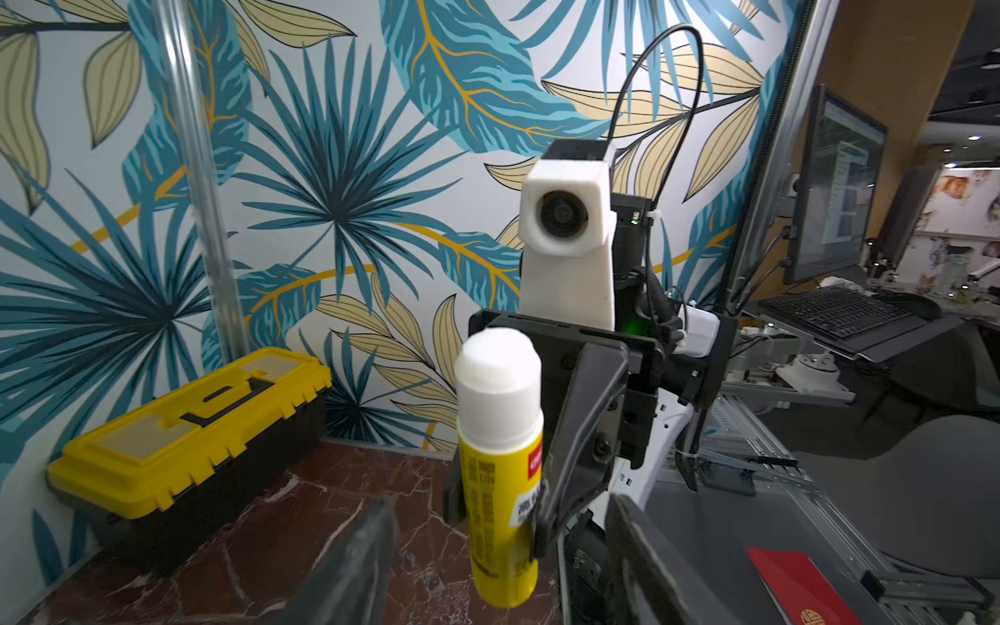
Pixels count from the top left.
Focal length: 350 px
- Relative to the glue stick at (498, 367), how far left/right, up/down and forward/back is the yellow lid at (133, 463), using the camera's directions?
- left by 0.483 m, down by 0.175 m, forward by 0.377 m
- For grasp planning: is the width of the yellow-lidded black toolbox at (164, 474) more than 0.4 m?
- no
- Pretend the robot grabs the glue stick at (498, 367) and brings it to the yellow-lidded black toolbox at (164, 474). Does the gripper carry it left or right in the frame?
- left
